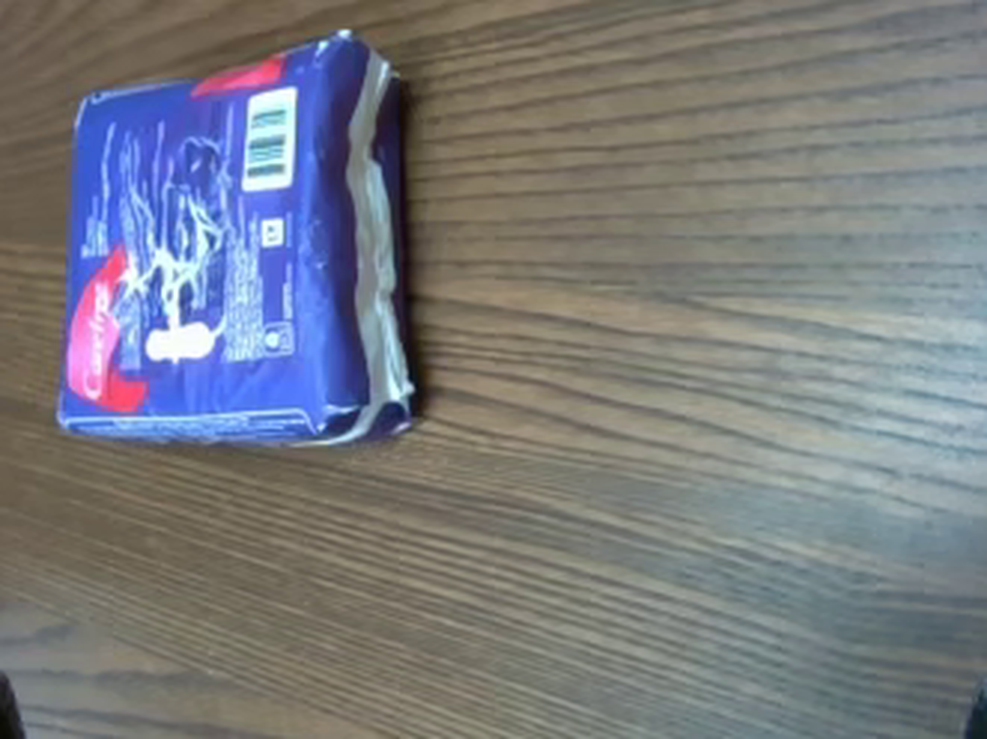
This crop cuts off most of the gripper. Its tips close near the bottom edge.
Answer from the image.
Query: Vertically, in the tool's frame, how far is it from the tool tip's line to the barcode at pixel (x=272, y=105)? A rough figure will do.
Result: up by 2 centimeters
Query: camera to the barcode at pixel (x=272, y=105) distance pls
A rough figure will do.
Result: 31 centimeters
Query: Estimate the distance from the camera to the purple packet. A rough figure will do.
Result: 31 centimeters
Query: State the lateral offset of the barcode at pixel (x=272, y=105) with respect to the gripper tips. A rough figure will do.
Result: left by 7 centimeters
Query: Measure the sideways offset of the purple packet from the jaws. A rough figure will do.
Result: left by 8 centimeters
